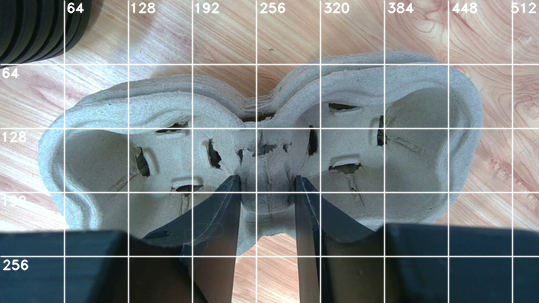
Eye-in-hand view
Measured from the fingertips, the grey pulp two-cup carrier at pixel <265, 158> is 0.02 meters away.
